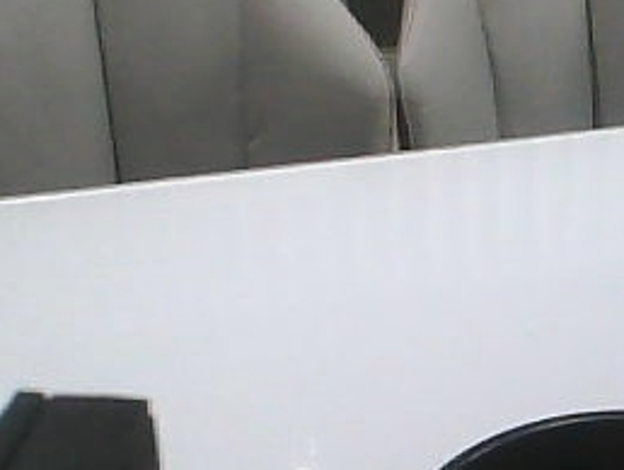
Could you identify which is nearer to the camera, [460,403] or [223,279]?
[460,403]

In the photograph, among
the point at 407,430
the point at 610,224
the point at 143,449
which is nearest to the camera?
the point at 143,449

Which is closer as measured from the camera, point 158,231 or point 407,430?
point 407,430

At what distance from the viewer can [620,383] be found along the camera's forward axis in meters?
0.614

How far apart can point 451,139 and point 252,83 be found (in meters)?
0.192

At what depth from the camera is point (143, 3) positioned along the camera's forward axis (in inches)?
43.84

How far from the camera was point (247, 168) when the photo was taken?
1134 mm

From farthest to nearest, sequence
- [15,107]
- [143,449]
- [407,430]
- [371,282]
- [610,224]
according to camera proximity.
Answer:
1. [15,107]
2. [610,224]
3. [371,282]
4. [407,430]
5. [143,449]

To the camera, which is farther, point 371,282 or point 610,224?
point 610,224

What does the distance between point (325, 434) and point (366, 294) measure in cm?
14.9

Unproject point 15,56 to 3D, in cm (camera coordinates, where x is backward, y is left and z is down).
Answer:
(-107.9, 25.8, -15.7)

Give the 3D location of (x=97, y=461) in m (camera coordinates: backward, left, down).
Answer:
(-0.097, 0.017, 0.018)

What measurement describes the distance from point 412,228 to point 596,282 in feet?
0.465

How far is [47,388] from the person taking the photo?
2.127 ft

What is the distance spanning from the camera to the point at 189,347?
26.70 inches

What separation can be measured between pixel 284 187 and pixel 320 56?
0.748ft

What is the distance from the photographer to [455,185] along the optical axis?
87.5cm

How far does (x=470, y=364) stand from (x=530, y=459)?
211 mm

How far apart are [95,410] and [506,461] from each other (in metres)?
0.342

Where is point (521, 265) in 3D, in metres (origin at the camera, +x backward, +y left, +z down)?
(-0.748, -0.133, 0.019)

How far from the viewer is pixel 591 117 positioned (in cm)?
123.9

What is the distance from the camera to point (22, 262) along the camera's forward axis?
793 millimetres

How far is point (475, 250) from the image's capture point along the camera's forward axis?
0.770 metres
